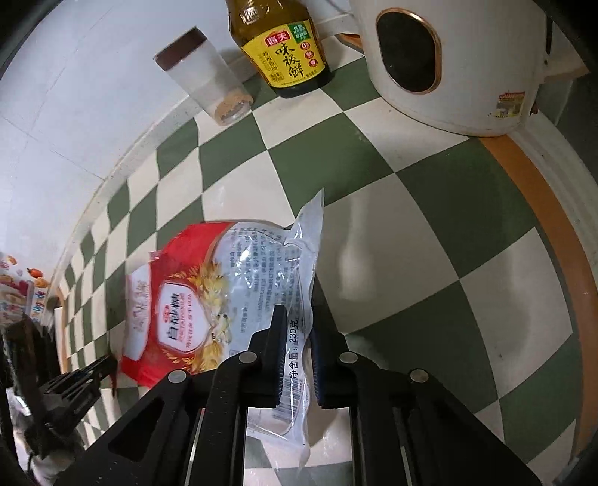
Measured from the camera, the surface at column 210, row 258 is 13.9 centimeters away.
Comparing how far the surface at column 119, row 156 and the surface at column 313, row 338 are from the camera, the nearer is the surface at column 313, row 338.
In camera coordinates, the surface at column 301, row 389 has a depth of 10.0 centimeters.
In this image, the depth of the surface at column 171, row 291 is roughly 14.6 centimeters.
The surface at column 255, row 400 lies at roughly 6.2 centimeters from the camera.
